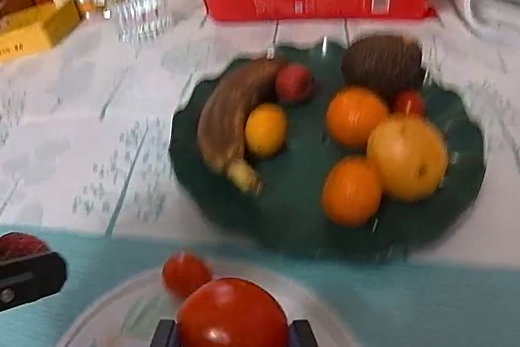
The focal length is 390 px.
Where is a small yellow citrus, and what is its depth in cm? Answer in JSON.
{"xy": [268, 122], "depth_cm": 27.4}
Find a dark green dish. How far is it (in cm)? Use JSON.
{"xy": [286, 220], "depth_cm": 25.0}
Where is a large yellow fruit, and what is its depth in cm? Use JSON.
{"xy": [406, 151], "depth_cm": 21.6}
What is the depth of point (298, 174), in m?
0.276
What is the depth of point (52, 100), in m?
0.411
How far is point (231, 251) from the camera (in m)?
0.254
